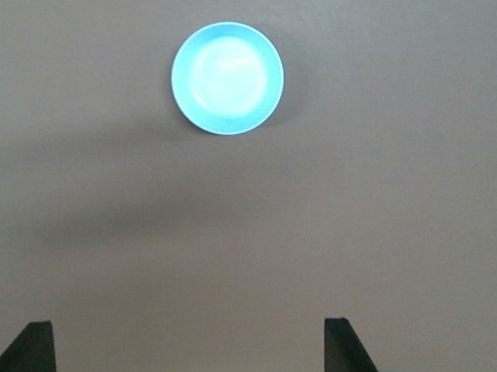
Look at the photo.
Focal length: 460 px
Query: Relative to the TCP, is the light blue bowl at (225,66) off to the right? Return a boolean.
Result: True
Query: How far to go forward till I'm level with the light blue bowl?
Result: Approx. 14.9 in.
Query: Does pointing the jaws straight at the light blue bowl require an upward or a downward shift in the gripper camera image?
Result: Up.
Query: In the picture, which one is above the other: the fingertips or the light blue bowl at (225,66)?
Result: The light blue bowl at (225,66).
